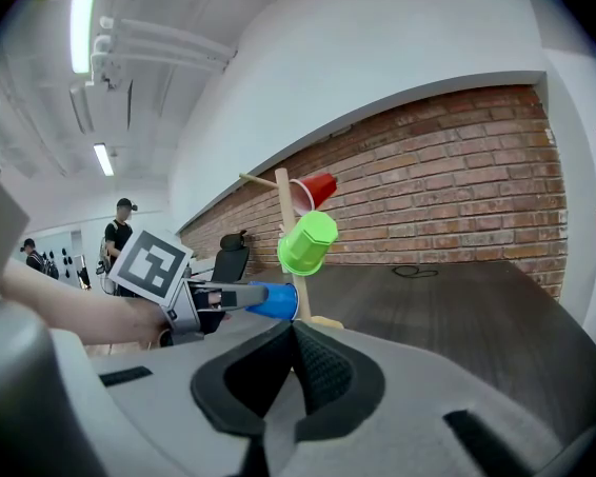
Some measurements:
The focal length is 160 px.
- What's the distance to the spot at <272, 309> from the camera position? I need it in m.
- 0.236 m
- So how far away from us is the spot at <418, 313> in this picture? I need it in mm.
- 300 mm
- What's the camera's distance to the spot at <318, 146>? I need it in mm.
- 818 mm
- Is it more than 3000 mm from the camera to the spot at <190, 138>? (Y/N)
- N
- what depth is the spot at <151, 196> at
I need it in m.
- 3.333 m
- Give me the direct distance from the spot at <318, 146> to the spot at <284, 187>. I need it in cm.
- 70.9 cm
